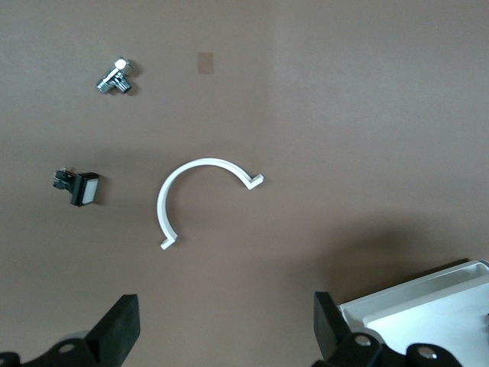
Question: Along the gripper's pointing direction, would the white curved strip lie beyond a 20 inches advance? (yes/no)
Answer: No.

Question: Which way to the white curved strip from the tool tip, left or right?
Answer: Right!

